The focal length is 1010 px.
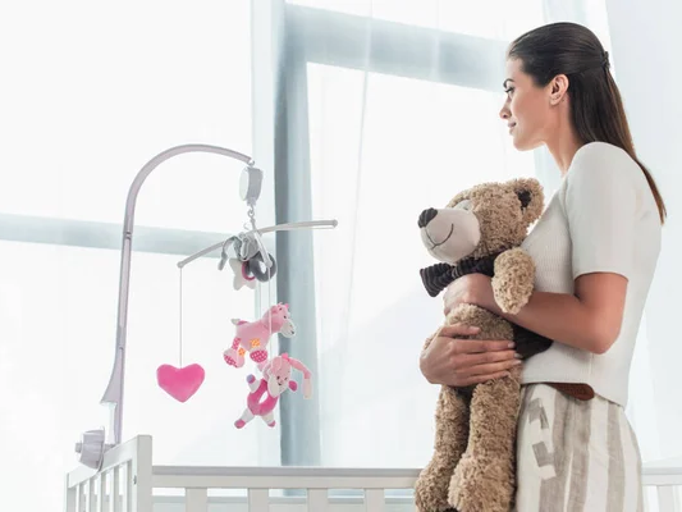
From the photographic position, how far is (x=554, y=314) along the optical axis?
3.90 ft

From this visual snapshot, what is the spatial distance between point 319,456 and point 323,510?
2.16 ft

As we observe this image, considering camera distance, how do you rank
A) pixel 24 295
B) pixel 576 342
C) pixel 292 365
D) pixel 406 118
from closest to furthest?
pixel 576 342 → pixel 292 365 → pixel 24 295 → pixel 406 118

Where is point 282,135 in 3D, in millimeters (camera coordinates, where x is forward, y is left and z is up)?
(2191, 128, 262)

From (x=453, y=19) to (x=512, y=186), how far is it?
1.23 m

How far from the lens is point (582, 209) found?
4.03 feet

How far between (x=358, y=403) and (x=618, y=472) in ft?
3.15

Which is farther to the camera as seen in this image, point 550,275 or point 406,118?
point 406,118

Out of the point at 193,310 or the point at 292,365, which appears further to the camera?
the point at 193,310

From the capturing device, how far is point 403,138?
90.3 inches

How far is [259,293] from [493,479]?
955mm

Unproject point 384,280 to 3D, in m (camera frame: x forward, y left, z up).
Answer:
(2.20, -0.09, -0.05)

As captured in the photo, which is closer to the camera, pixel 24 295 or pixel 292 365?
pixel 292 365

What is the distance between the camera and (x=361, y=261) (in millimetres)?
2176

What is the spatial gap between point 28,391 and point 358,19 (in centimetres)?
110

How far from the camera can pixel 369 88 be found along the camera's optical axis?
2.29m

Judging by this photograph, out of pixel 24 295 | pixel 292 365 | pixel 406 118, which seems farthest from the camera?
pixel 406 118

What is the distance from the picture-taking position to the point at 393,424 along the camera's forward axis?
7.02ft

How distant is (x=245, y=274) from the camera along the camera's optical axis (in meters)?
1.49

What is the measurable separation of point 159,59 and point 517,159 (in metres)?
0.89

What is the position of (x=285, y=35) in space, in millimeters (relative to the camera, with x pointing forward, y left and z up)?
(2236, 122, 489)

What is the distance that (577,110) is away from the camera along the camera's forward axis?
1.36m

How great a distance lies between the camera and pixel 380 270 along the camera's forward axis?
2199 mm
